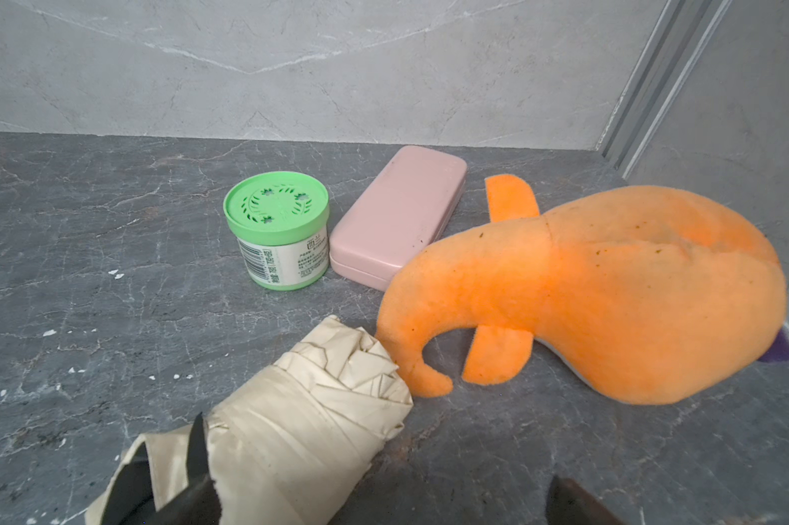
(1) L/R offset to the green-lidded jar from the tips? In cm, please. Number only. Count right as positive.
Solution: -7.4
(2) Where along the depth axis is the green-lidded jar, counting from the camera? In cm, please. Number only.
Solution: 21.7
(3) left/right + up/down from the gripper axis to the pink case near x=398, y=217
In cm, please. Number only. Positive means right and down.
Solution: [0.4, -2.9]
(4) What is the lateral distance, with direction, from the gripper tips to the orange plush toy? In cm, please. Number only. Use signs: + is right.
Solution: 11.6
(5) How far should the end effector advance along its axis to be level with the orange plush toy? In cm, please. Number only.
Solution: 8.3
